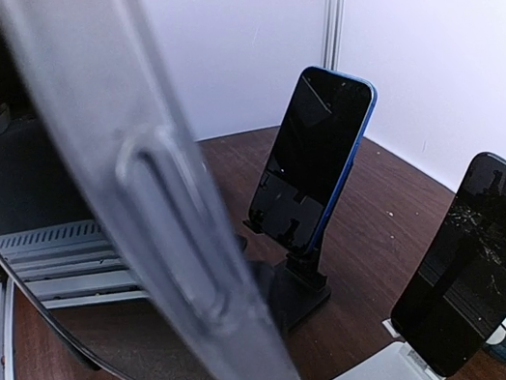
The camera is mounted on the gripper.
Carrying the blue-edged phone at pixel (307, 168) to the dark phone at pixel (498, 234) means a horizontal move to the right in the frame.
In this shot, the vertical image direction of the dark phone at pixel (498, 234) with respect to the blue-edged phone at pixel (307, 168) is down.
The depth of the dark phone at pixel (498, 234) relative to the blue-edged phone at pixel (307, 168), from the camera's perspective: closer.
